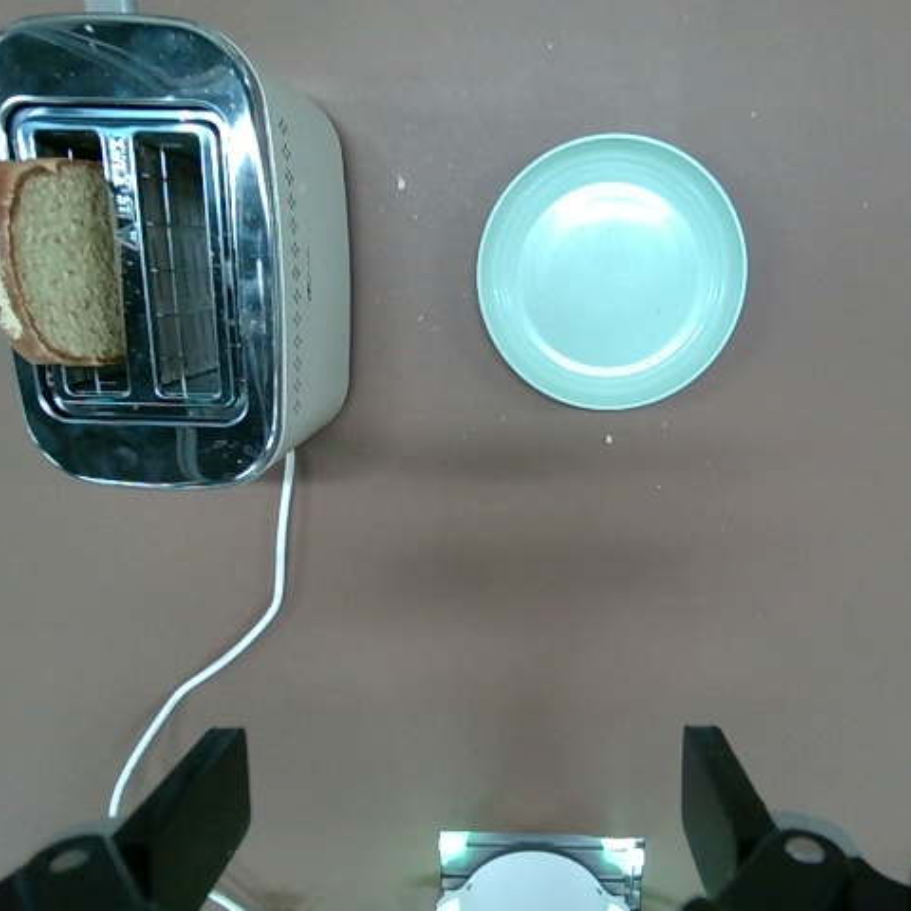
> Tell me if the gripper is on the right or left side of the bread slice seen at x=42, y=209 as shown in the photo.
right
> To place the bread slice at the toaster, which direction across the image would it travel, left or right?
right
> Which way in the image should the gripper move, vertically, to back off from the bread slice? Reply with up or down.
down
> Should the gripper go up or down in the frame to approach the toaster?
up
